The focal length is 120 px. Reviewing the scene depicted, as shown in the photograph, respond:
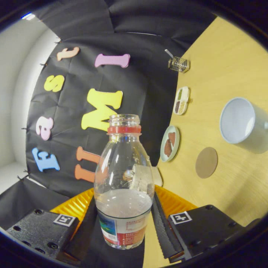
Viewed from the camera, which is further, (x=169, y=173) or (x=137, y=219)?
(x=169, y=173)

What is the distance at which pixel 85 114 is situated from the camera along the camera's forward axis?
0.848 meters

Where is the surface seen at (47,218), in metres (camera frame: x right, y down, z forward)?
(-0.058, 0.067, 0.046)

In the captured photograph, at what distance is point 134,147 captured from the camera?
0.099 meters

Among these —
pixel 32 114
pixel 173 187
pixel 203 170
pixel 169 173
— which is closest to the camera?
pixel 203 170

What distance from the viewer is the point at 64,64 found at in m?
0.838

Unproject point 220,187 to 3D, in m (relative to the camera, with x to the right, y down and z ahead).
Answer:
(0.189, 0.127, 0.187)

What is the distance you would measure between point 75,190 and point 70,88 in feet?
3.324

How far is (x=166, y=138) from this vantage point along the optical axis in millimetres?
615

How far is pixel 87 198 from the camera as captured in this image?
9.7 centimetres

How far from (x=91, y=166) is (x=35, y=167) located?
2.440 ft

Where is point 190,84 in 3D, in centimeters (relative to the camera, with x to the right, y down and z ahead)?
(29.2, -28.8, 52.3)

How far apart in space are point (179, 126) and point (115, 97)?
19.39 inches

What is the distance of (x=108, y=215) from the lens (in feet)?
0.269

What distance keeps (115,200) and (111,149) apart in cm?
5.0

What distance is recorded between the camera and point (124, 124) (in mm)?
98

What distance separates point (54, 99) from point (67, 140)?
440 mm

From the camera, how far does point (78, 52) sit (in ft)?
2.654

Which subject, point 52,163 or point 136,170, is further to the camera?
point 52,163

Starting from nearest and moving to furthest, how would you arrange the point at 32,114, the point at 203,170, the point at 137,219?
the point at 137,219 → the point at 203,170 → the point at 32,114

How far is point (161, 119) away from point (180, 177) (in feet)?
1.591

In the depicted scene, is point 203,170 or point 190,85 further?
point 190,85

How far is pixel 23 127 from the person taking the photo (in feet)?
3.259
